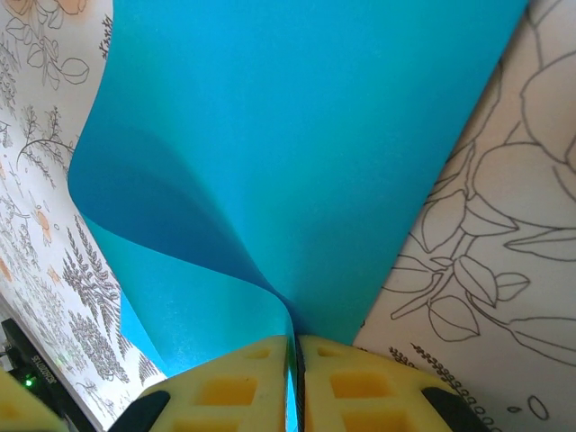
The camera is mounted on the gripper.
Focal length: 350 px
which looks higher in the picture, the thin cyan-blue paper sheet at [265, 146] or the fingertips The thin cyan-blue paper sheet at [265, 146].
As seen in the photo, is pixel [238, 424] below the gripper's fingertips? Yes.
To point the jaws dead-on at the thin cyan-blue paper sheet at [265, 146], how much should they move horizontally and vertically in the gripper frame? Left: 0.007 metres / up: 0.053 metres.
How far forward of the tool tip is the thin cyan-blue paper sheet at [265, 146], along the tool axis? Approximately 0.006 metres.
